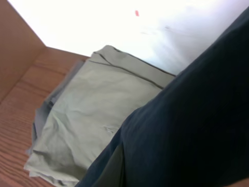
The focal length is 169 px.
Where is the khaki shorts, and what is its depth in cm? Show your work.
Location: (95, 112)
Edges: (31, 176), (139, 59)
Span in pixels = √((139 − 31)² + (176 − 59)²) = 159 px
Real span ≈ 30.7 cm
Depth = focal length × real span ÷ span in pixels = 169 × 30.7 ÷ 159 = 32.6 cm
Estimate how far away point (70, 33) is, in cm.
42.0
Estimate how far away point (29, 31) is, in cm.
47.2
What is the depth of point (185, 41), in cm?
28.4
